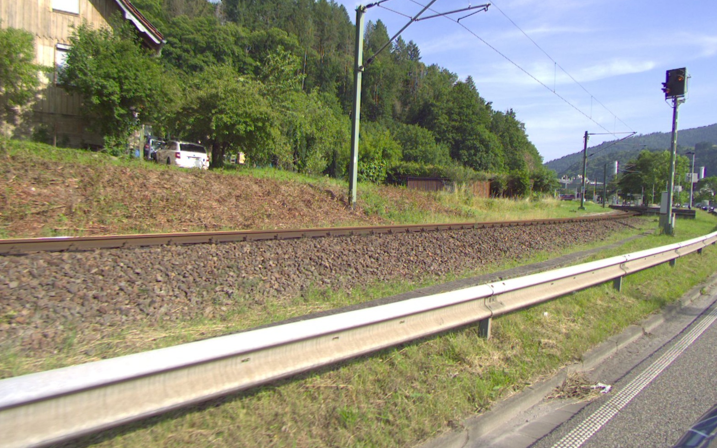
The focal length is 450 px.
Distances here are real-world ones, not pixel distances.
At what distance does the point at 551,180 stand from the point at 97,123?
54375 mm

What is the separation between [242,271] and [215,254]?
0.47 metres

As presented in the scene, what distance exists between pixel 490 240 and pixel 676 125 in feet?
40.6

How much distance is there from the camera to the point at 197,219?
38.0 ft

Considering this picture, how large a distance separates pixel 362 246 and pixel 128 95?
1103cm

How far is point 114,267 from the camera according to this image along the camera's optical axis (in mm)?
4991

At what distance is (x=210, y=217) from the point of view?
39.3 ft

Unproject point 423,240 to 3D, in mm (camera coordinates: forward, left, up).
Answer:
(9358, -1315, -319)

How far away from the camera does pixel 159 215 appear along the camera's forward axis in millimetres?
11065

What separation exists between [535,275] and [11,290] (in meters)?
7.32

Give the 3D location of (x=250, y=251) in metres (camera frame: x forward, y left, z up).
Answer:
(6.42, 1.55, -0.37)

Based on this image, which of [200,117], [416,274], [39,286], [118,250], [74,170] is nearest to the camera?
[39,286]

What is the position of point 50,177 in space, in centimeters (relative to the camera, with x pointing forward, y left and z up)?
(1085, 761, 110)

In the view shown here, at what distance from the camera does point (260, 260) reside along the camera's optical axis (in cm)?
627

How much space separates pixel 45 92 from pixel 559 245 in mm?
18442

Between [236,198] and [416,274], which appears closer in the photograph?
[416,274]

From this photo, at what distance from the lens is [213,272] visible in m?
5.66

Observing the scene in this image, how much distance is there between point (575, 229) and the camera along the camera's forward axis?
1606 centimetres

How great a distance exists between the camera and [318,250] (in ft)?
23.5

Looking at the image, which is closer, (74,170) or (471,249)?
(471,249)

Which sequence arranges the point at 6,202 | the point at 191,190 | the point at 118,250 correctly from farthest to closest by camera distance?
the point at 191,190 → the point at 6,202 → the point at 118,250

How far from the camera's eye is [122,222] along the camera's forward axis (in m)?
10.3

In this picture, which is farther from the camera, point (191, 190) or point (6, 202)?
point (191, 190)
